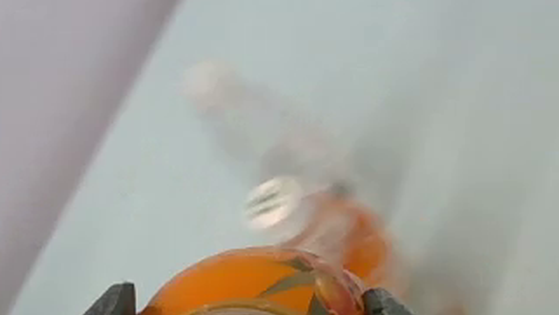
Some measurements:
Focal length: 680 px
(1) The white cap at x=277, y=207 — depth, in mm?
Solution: 340 millimetres
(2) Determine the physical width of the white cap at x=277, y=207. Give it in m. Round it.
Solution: 0.03 metres
